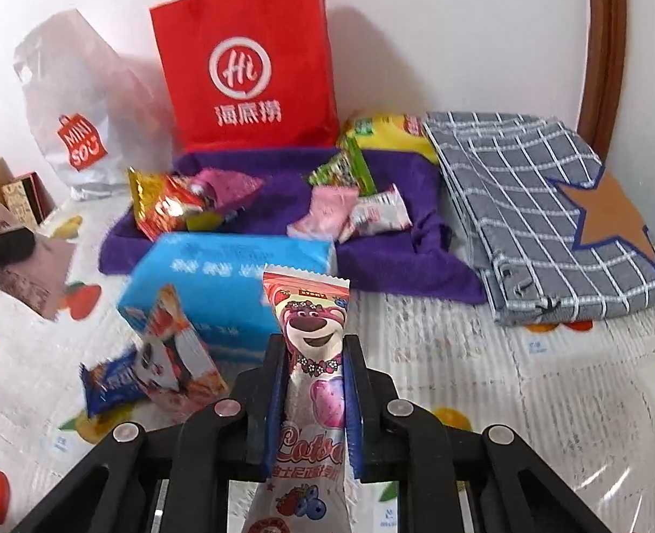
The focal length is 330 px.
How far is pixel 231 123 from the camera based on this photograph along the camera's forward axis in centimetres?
41.7

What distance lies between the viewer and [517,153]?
0.384 metres

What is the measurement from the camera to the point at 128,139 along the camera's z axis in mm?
398

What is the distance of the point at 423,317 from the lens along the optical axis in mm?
259

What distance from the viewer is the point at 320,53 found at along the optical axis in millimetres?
335

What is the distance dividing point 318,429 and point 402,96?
520 millimetres

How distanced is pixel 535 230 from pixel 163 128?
1.702 ft

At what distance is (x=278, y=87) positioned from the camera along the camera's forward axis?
0.373 meters

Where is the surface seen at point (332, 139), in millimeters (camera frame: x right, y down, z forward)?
(8, -171, 426)

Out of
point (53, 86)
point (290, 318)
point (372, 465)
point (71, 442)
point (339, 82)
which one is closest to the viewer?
point (372, 465)

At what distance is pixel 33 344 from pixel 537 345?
48.6cm

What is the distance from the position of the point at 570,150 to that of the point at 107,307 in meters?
0.598

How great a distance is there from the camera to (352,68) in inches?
17.95

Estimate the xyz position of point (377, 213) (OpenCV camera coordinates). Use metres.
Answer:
(0.050, -0.052, 0.325)

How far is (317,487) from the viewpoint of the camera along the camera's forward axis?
3.14 inches

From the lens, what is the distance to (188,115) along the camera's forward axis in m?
0.410

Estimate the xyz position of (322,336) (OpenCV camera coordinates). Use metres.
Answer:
(-0.002, 0.024, 0.114)

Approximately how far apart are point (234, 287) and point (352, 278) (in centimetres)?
10.4

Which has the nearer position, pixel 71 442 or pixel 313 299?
pixel 313 299

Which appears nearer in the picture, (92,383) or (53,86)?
(92,383)

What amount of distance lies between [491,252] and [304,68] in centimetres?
29.8

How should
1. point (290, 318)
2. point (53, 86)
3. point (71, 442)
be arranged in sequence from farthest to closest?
point (53, 86)
point (71, 442)
point (290, 318)

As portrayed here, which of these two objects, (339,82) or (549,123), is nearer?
(549,123)
